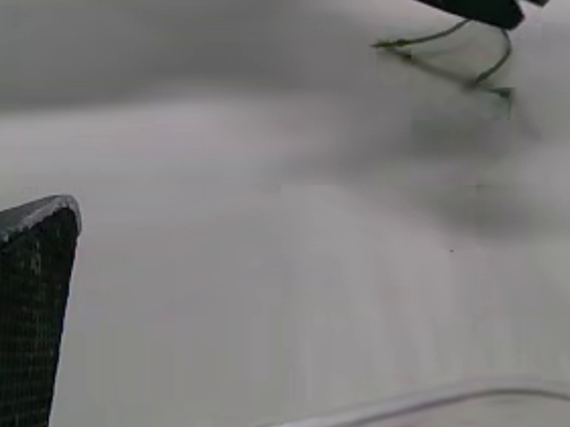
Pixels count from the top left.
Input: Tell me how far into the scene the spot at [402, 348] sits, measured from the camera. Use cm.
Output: 22 cm, roughly.
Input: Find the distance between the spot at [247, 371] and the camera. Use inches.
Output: 9 in from the camera.
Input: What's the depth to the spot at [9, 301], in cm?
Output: Close to 8 cm.
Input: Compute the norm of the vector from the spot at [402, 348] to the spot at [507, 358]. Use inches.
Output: ~1 in
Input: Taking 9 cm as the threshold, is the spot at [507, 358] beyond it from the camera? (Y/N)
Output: Y
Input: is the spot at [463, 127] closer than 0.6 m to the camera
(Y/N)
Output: Y
